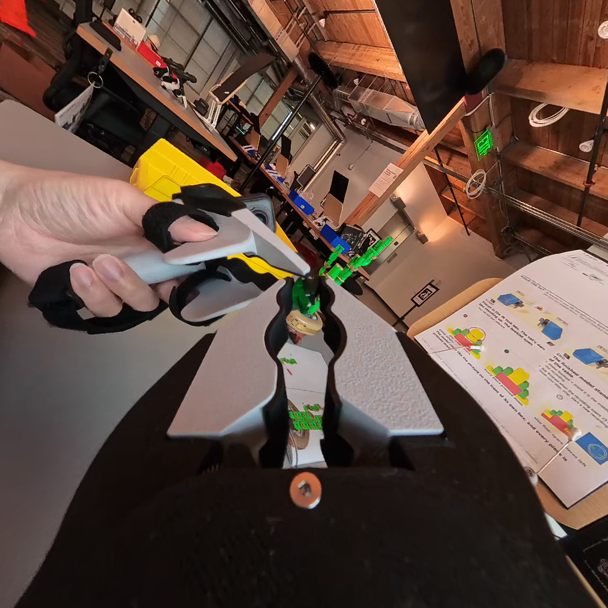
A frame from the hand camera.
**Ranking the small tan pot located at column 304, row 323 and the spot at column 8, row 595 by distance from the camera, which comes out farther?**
The small tan pot located at column 304, row 323.

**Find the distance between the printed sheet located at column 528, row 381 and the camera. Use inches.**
16.0 inches.

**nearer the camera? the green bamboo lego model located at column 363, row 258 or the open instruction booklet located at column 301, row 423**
The open instruction booklet.

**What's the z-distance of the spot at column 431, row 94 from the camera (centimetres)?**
292.2 centimetres.

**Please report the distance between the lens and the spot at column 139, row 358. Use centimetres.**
24.9 centimetres.

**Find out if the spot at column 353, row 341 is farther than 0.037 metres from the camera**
Yep.

